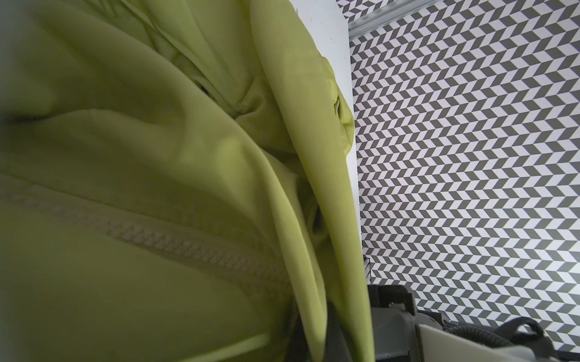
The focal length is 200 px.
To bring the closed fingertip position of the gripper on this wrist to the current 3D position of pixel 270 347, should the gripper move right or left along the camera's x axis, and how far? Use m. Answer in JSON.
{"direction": "left", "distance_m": 0.019}

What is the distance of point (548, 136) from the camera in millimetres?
480

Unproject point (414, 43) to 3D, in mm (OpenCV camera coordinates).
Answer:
(299, -415, 585)

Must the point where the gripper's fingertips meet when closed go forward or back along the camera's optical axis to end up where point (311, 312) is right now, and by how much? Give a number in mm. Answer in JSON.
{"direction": "back", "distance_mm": 23}

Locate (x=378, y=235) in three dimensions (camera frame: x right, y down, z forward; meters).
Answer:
(0.235, 0.125, 0.700)

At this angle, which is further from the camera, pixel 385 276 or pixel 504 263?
pixel 385 276

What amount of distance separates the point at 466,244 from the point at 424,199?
0.16 meters

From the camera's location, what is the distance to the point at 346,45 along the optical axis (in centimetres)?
59.4

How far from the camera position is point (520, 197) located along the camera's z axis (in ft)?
1.69

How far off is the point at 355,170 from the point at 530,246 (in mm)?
474

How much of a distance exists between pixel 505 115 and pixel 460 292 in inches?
18.41

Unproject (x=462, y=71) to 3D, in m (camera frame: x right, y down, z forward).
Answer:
(0.405, -0.314, 0.541)

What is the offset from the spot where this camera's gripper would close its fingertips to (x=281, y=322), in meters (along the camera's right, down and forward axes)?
(-0.014, 0.009, 0.009)

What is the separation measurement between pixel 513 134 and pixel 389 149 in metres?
0.29

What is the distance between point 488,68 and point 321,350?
727 mm

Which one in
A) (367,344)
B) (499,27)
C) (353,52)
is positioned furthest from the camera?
(353,52)

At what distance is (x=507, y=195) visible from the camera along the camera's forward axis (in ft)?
1.72

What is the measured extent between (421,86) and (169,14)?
0.65 m

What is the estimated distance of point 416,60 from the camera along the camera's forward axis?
588 mm

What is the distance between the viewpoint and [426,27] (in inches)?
22.34

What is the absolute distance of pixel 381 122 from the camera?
2.146ft

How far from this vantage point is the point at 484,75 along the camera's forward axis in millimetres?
522

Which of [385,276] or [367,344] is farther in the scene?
[385,276]

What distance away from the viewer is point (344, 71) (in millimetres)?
574

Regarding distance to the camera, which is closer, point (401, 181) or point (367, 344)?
point (367, 344)

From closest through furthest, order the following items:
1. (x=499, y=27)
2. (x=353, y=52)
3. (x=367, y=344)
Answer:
1. (x=367, y=344)
2. (x=499, y=27)
3. (x=353, y=52)

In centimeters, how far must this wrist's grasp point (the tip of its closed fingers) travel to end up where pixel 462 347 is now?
9.0
